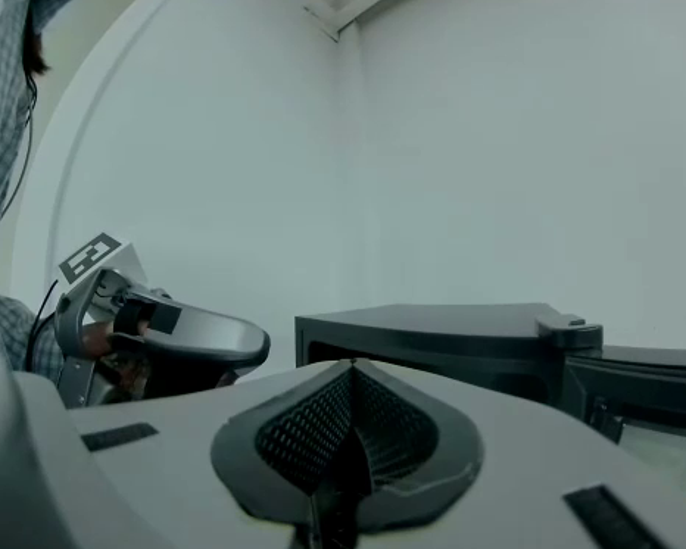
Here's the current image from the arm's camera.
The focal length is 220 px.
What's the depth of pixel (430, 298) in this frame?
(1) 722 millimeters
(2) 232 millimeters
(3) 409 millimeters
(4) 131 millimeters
(1) 722 millimeters
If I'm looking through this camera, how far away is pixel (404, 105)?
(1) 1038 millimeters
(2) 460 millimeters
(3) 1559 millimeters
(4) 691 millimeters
(4) 691 millimeters
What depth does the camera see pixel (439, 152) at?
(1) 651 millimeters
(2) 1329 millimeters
(1) 651 millimeters
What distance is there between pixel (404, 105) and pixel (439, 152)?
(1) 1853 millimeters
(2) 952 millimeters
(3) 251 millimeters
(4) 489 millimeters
(3) 251 millimeters
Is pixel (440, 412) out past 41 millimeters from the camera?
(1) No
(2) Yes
(2) Yes
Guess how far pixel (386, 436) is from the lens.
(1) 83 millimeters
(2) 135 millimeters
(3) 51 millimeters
(1) 83 millimeters
